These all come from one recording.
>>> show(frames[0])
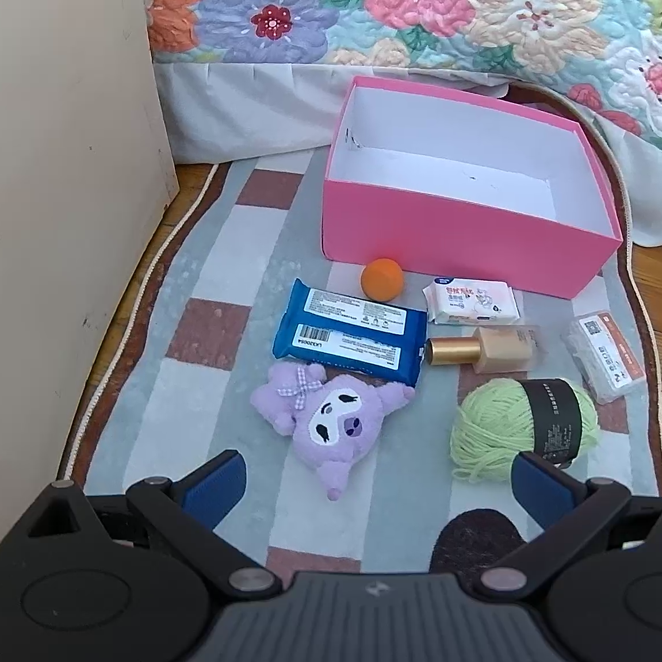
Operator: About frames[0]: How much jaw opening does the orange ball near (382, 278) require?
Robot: The orange ball near (382, 278): about 1.6 inches.
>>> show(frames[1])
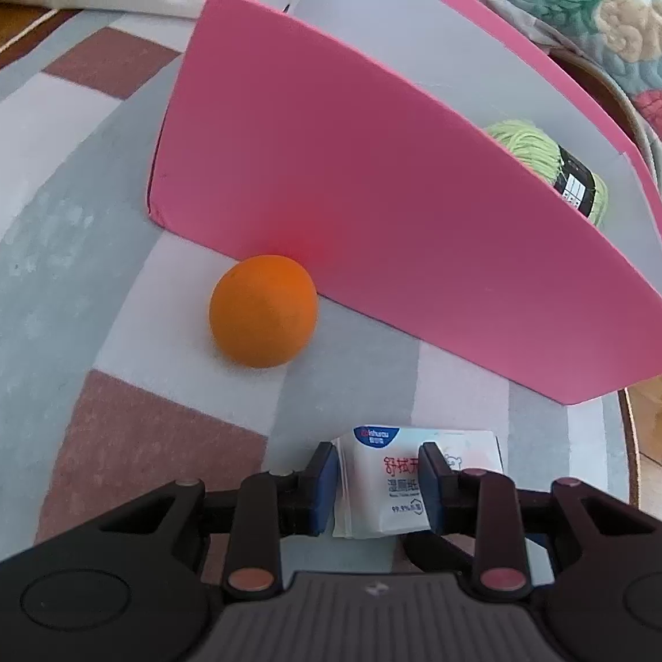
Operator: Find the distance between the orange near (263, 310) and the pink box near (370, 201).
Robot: Approximately 2.0 inches.
